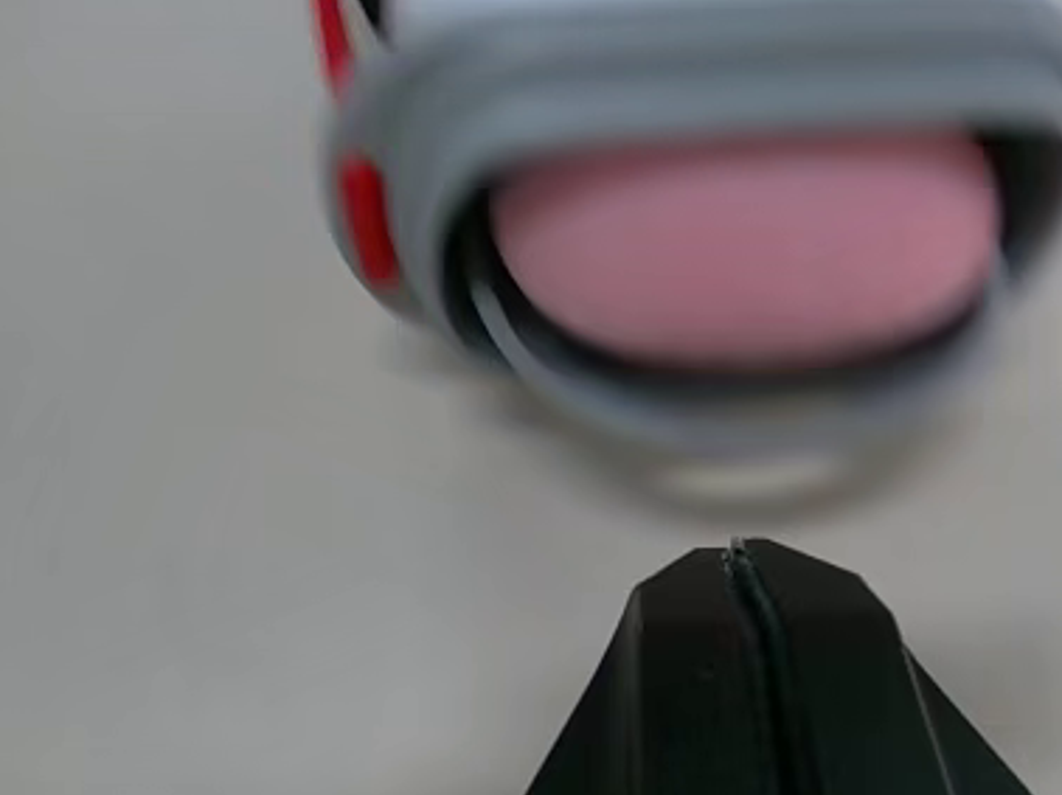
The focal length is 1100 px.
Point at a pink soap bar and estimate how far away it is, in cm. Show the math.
Pixel: (751, 242)
Edge pixels: (509, 269), (997, 241)
Size in pixels = √((997 − 509)² + (269 − 241)²) = 489 px
True size ≈ 4.2 cm
Distance from the camera = focal length × true size ÷ size in pixels = 1100 × 4.2 ÷ 489 = 9.4 cm
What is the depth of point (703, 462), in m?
0.122
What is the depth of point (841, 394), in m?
0.106
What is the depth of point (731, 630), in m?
0.075
